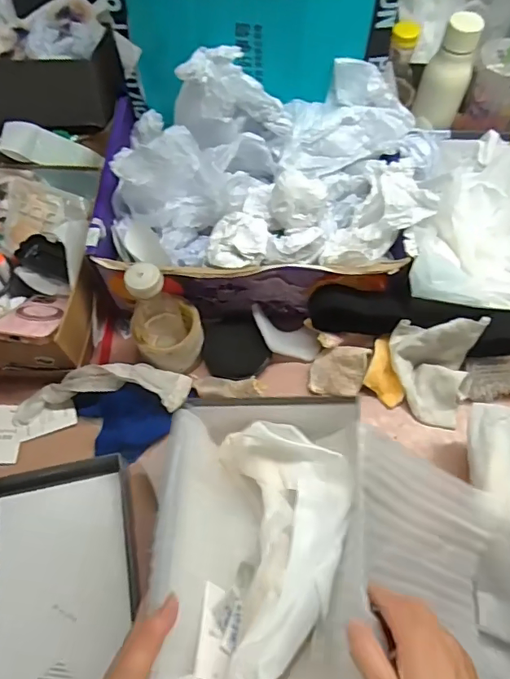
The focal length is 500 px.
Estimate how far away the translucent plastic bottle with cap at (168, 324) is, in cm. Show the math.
Edges: (155, 265), (170, 371)
Real size ≈ 13.3 cm
Apparent size = √((170 − 155)² + (371 − 265)²) = 107 px
Depth = focal length × real size / apparent size = 500 × 13.3 / 107 = 62.1 cm
